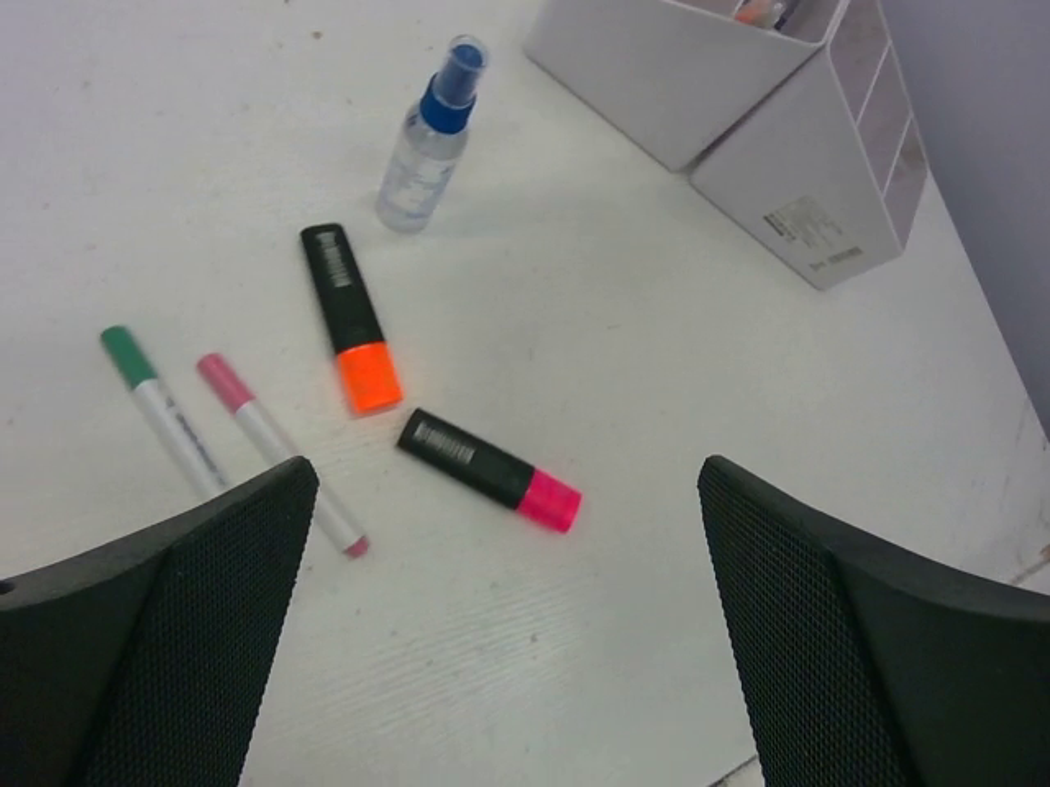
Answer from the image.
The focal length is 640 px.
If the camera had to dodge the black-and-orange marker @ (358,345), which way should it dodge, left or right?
right

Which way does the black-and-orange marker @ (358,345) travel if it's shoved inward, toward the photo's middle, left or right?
right

